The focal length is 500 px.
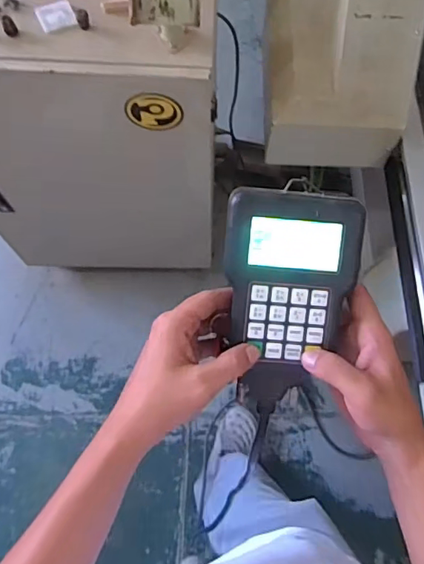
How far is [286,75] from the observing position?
2.915 feet

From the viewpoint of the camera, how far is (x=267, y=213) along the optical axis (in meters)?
0.38

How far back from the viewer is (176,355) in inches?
15.66

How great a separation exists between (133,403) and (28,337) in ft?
4.18

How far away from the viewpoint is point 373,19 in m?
0.78

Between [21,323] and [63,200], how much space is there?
49.6 cm

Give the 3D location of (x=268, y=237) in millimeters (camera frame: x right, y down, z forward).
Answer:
(46, -38, 388)

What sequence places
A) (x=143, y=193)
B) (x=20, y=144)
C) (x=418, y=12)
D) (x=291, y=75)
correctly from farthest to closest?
(x=143, y=193) → (x=20, y=144) → (x=291, y=75) → (x=418, y=12)

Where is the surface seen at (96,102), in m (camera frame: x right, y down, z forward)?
(-0.280, -0.451, 1.193)

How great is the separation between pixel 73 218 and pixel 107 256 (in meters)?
0.15

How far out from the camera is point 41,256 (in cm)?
133.8

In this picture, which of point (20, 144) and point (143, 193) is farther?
point (143, 193)

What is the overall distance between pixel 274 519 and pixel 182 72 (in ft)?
2.21

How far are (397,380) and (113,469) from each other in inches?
8.67

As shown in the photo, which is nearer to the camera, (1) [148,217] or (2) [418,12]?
(2) [418,12]

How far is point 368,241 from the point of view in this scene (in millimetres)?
1344

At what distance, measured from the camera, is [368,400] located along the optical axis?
380 millimetres

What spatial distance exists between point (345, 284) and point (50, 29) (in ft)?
2.14

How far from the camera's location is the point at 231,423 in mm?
1431

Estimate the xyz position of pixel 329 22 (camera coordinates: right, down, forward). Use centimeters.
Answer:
(22.2, -49.3, 85.6)

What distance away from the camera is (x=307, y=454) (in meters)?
1.46

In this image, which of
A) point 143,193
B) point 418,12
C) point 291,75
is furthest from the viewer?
point 143,193

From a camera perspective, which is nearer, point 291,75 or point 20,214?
point 291,75
